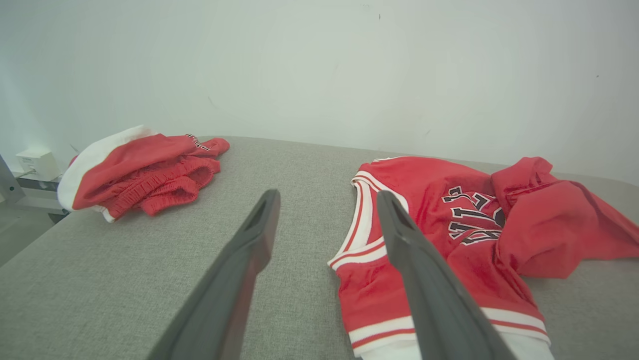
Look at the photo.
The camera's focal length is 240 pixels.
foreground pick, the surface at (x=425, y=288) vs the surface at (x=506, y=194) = surface at (x=425, y=288)
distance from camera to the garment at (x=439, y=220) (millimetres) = 260
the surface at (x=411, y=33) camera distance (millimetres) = 537
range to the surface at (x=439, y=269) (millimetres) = 68
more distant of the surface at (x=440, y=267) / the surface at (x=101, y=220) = surface at (x=101, y=220)
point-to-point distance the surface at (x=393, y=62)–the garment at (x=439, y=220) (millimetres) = 458
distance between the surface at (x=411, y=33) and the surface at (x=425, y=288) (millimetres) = 632
